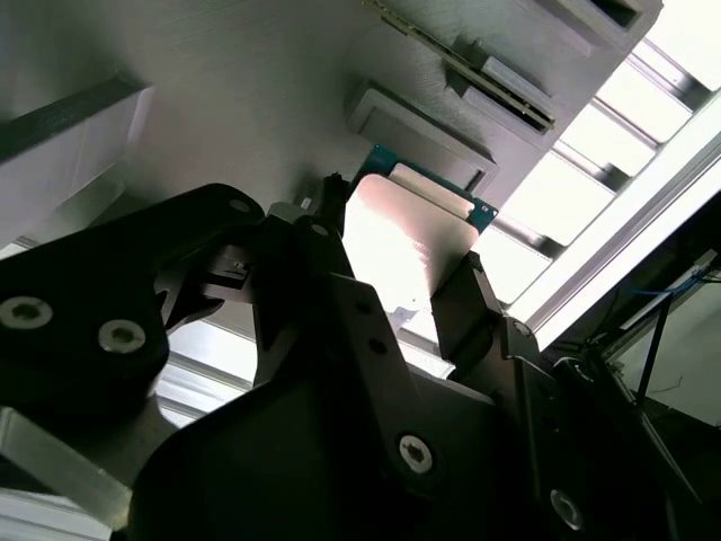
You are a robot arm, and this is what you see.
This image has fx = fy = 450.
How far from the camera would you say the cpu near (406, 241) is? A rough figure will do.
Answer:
~0.15 meters
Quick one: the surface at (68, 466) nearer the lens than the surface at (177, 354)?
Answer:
yes
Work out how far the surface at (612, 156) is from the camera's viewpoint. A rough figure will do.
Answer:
~0.18 meters
